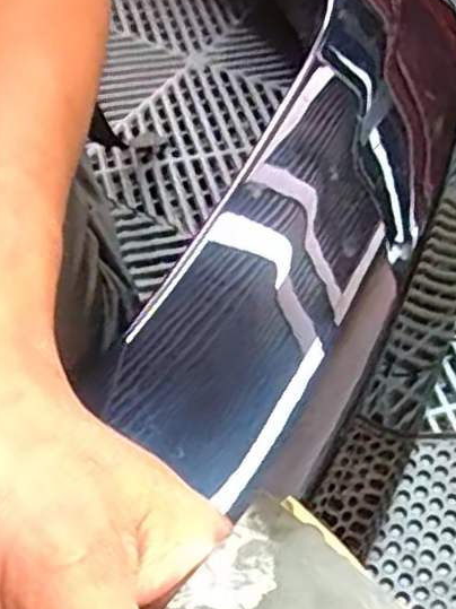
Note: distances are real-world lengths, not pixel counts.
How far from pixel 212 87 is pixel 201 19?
0.375 feet

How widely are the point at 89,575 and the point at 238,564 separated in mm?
40

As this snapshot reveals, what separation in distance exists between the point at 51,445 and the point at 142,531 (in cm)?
2.9

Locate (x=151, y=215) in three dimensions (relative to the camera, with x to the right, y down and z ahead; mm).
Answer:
(-56, -66, 615)

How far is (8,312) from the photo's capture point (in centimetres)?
22.0

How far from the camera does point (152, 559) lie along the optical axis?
0.187 meters

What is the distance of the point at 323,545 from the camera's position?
7.31 inches

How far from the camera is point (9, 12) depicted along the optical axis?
0.281 m

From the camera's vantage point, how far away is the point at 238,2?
2.591ft

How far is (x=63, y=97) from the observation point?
0.289 m

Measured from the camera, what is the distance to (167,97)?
0.715 metres

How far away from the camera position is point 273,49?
75.0 centimetres

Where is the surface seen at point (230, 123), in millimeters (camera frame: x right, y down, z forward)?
(4, -151, 688)

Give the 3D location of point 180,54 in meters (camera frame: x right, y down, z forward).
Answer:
(-0.043, -0.229, 0.761)

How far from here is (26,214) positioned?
0.245m
